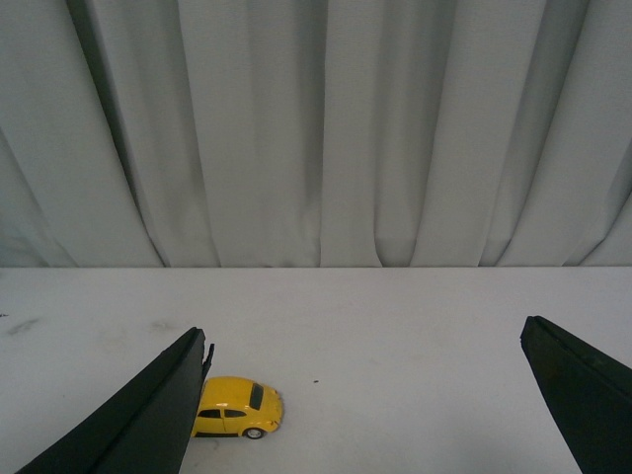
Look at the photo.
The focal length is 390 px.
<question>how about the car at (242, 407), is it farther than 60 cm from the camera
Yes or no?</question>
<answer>no</answer>
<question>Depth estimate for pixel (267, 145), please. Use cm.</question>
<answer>45.3</answer>
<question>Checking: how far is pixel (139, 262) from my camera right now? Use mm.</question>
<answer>583</answer>
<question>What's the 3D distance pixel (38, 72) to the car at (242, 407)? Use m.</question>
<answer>0.403</answer>
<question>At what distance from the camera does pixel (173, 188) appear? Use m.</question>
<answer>0.495</answer>
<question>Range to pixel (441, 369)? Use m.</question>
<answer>0.422</answer>
